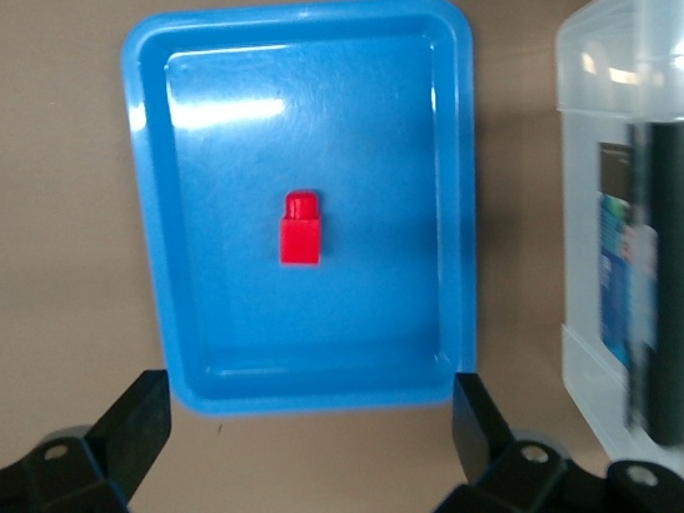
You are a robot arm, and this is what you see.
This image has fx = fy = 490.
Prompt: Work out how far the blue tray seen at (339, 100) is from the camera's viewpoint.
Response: 39.6 centimetres

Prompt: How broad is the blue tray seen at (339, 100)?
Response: 26.4 centimetres

